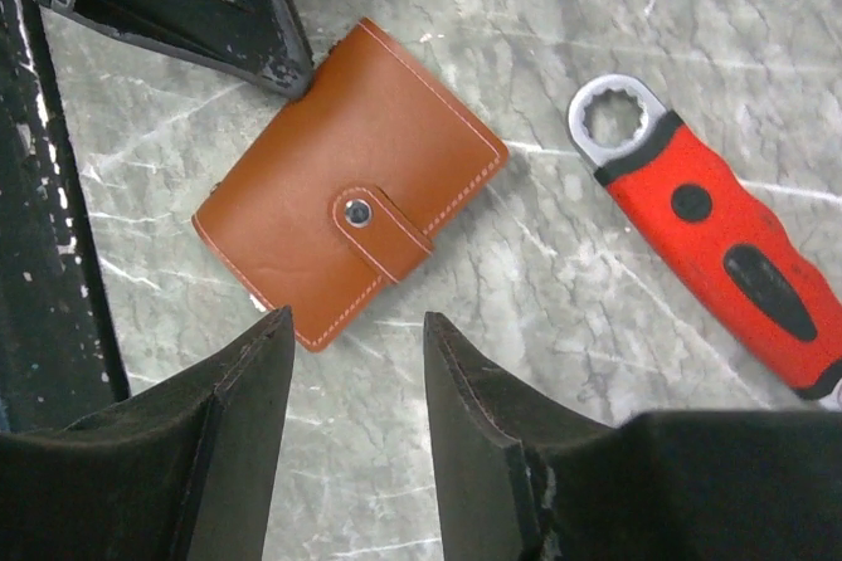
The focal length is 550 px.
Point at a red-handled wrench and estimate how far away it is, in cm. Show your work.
Location: (716, 234)
Edges: (693, 291), (775, 217)
Size in the image = sqrt((775 - 693)^2 + (291 - 217)^2) = 110 px
Physical size: about 3.6 cm
Depth = focal length * physical size / size in the image = 550 * 3.6 / 110 = 18.0 cm
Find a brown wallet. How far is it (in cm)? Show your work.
Location: (375, 155)
Edges: (250, 289), (443, 87)
Size in the image = sqrt((443 - 250)^2 + (289 - 87)^2) = 279 px
Physical size: about 10.3 cm
Depth = focal length * physical size / size in the image = 550 * 10.3 / 279 = 20.3 cm
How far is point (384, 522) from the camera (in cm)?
23.3
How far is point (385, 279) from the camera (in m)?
0.198
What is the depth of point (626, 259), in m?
0.206
